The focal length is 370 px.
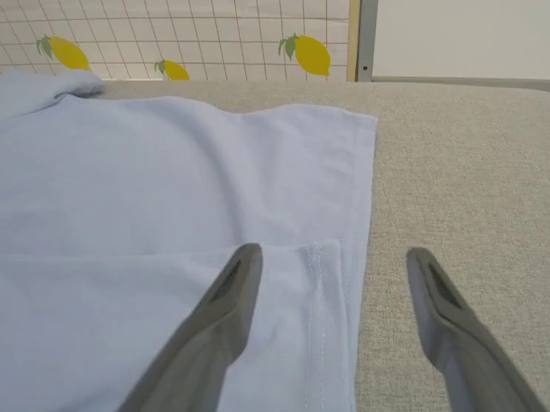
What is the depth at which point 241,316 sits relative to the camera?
8.5cm

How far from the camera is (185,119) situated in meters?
0.339

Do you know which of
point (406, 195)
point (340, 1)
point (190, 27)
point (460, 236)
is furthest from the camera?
point (190, 27)

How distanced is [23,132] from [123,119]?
0.086m

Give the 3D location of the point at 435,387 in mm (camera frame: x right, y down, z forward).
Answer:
(75, 85, 161)

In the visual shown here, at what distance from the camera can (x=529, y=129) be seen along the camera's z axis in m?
0.313

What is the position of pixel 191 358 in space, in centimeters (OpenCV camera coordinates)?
(-1.5, 2.9, 7.0)

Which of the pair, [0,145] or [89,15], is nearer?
[0,145]

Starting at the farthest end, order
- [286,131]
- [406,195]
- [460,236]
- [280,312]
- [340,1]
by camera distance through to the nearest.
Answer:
[340,1]
[286,131]
[406,195]
[460,236]
[280,312]

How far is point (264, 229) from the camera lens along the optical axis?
236 mm

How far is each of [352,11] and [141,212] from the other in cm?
71.3

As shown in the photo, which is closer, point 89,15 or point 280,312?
point 280,312

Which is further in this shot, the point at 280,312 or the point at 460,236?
the point at 460,236

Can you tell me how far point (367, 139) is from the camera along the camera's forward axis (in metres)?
0.287

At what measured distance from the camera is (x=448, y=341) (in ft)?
0.247

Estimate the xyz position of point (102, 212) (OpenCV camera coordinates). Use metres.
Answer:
(-0.114, 0.005, 0.261)

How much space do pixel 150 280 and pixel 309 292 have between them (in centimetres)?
9.1

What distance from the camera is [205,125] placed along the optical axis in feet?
1.070

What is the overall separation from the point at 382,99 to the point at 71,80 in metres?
0.327

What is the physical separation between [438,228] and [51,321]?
0.754ft

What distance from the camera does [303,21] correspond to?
2.661 feet

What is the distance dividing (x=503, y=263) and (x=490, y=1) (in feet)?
3.067

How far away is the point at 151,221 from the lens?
25.1 cm
